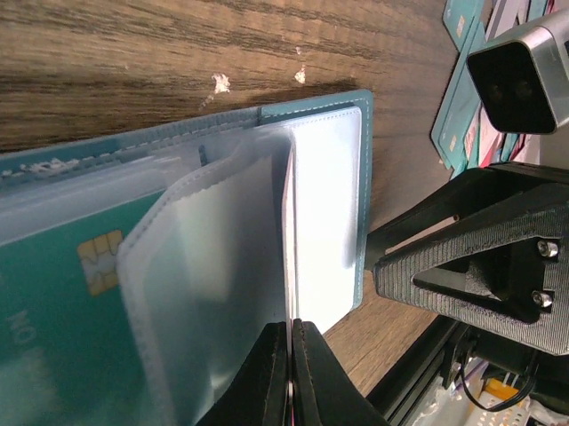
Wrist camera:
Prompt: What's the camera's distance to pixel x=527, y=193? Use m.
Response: 0.135 m.

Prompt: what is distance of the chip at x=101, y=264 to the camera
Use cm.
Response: 7.5 cm.

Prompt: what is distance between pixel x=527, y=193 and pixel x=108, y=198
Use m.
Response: 0.146 m.

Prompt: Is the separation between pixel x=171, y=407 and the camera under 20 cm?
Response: Yes.

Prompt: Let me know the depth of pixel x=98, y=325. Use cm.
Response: 7.7 cm.

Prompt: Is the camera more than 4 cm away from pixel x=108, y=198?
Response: Yes.

